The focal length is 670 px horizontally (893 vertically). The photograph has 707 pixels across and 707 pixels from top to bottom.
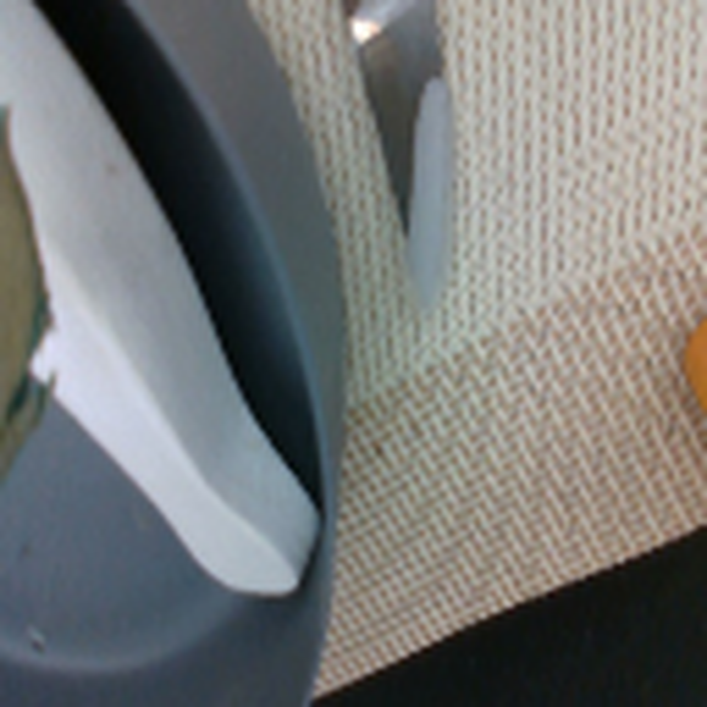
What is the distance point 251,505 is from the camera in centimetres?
9.8

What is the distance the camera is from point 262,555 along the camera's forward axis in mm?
101

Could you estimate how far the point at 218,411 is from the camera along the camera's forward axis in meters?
0.097

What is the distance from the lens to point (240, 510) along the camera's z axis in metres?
0.097

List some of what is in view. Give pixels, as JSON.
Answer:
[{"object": "grey saucepan", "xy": [107, 544]}]

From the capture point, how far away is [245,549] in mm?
101

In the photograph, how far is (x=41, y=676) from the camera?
13.8cm
